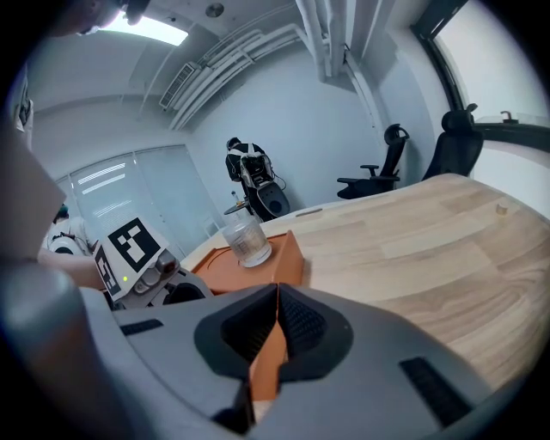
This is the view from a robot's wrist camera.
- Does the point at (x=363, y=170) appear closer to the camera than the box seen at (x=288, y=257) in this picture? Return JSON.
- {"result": false}
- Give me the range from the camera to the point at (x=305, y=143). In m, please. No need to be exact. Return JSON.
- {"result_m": 1.7}
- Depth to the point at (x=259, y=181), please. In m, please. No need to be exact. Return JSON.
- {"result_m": 1.5}
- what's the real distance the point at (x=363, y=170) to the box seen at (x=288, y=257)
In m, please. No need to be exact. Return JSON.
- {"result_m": 2.0}
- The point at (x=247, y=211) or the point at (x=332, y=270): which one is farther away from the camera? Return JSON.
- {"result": "point at (x=247, y=211)"}
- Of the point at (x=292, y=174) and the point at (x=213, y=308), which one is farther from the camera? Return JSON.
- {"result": "point at (x=292, y=174)"}
